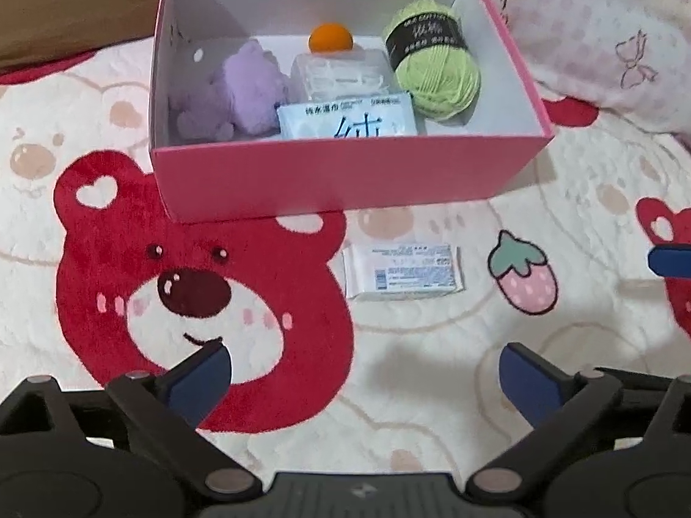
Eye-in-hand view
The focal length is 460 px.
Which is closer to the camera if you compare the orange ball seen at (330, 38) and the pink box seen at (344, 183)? Should be the pink box.
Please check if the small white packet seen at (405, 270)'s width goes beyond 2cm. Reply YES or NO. YES.
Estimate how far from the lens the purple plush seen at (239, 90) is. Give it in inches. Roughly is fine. Depth: 14in.
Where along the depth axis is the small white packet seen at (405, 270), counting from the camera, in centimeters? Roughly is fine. About 34cm from the camera.
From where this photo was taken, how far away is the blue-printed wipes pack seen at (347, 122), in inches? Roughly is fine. Maybe 14in.
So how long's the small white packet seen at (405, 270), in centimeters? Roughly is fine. It's 9cm long.
